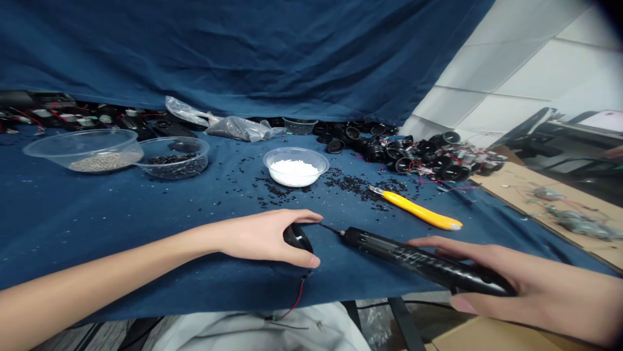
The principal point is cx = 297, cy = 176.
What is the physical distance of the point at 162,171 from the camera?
30.5 centimetres

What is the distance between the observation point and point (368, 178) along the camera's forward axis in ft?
1.317

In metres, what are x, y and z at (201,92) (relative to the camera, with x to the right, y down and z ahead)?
(-0.314, -0.365, 0.510)

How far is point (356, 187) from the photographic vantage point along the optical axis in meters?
0.364

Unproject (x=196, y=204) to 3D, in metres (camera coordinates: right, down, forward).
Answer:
(-0.177, 0.067, 0.273)

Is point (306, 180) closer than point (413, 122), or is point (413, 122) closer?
point (306, 180)

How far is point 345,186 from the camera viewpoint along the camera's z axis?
1.189 ft

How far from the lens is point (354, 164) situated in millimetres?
455

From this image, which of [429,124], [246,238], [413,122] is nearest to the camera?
[246,238]

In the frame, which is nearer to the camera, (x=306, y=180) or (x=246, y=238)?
(x=246, y=238)

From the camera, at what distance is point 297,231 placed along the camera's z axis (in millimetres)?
227

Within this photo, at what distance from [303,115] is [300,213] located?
0.532 metres

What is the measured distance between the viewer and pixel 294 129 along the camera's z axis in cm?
61.0

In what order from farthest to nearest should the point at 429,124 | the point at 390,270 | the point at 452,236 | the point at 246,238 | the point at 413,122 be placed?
the point at 413,122 > the point at 429,124 > the point at 452,236 > the point at 390,270 > the point at 246,238

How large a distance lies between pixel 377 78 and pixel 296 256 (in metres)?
0.691

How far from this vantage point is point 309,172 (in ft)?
1.091

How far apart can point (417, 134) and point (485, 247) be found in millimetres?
661

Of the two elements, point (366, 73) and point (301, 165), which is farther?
point (366, 73)

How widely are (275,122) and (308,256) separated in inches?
23.18

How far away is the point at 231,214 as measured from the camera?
0.264 m

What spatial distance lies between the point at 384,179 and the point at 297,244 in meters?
0.339

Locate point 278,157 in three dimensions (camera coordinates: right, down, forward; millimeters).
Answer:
(-50, -66, 404)

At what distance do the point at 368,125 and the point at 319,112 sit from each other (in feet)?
0.806
